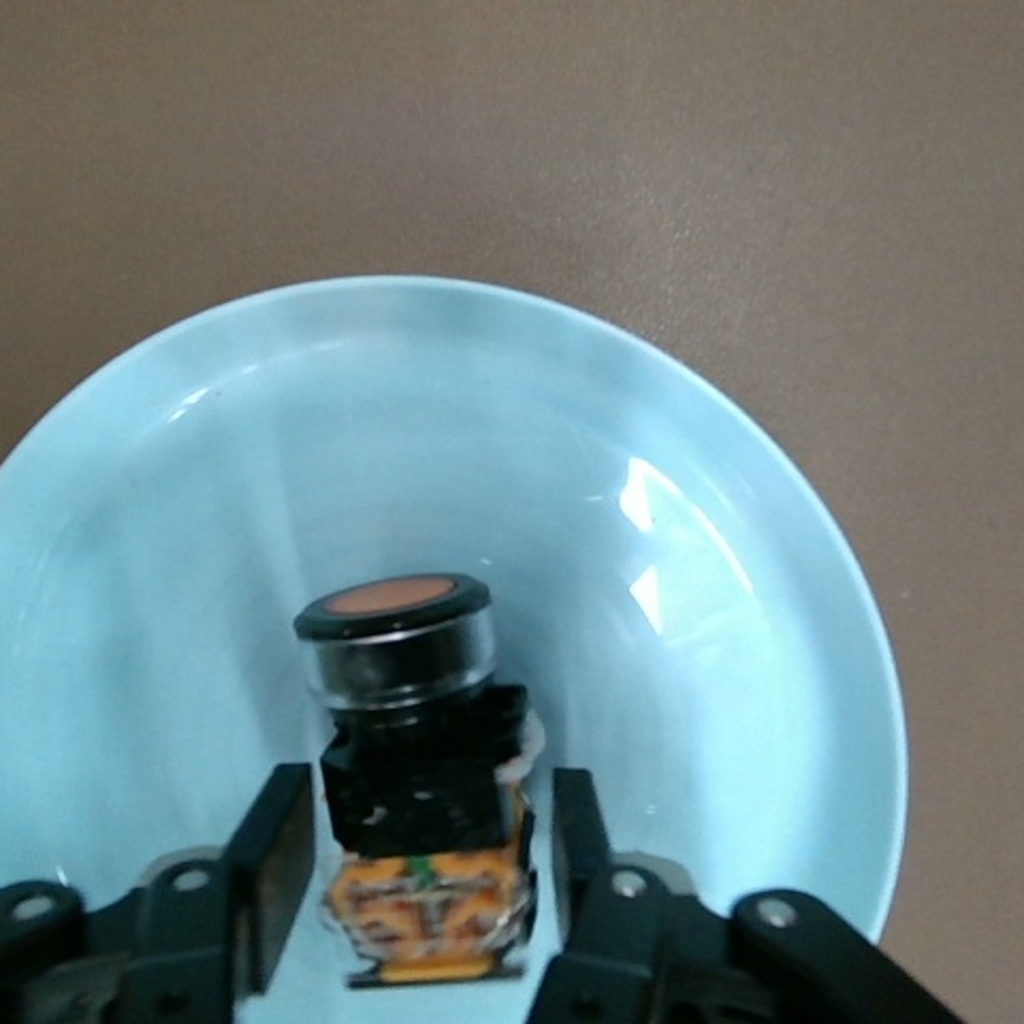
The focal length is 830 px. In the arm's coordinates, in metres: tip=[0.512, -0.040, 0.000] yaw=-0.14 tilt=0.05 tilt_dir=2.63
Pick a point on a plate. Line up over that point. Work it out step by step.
Plate: at (304, 442)
Where the gripper would land: (437, 815)
Offset right in the image ≈ -0.025 m
Offset up in the image ≈ 0.074 m
Image right, in the arm's axes = (cos(yaw), sin(yaw)) = (cos(-0.14), sin(-0.14)) = (0.990, -0.140)
Image up, in the arm's axes = (-sin(yaw), cos(yaw)) = (0.140, 0.990)
Move = offset right × image right + offset up × image up = -0.025 × (0.990, -0.140) + 0.074 × (0.140, 0.990) = (-0.014, 0.077) m
Goal = tip + move = (0.512, -0.040) + (-0.014, 0.077) = (0.498, 0.037) m
Length of the move = √((-0.014)² + 0.077²) = 0.078 m
Lined up already (within 0.02 m)? 0.078 ≥ 0.02, so no
